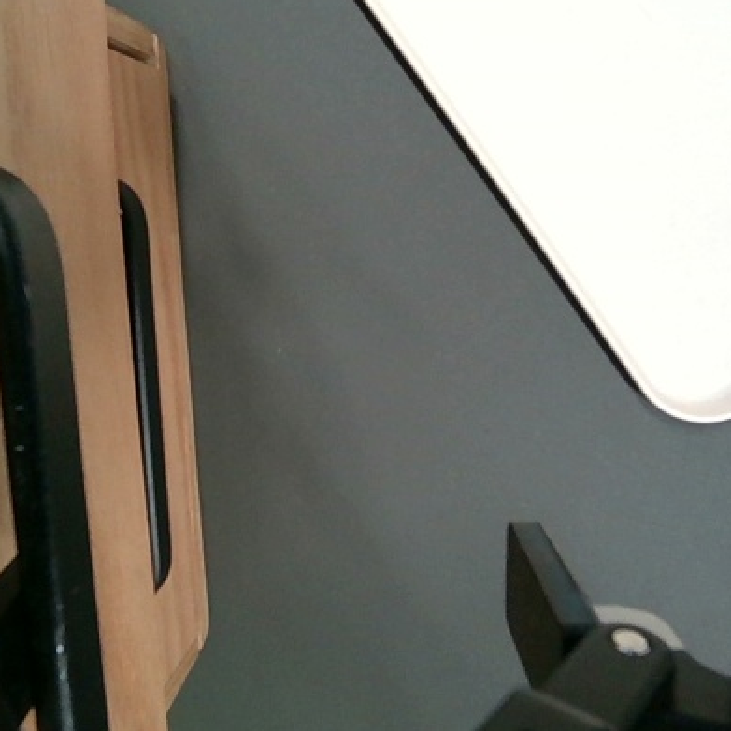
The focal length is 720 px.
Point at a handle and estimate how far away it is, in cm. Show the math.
Location: (139, 262)
Opposite edges: (131, 188), (165, 580)
Size in the image = √((165 − 131)² + (580 − 188)²) = 393 px
Actual size ≈ 15.7 cm
Distance from the camera = focal length × actual size ÷ size in the image = 720 × 15.7 ÷ 393 = 28.8 cm
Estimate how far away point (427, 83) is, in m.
0.360
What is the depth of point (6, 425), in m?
0.116
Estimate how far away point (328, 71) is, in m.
0.374
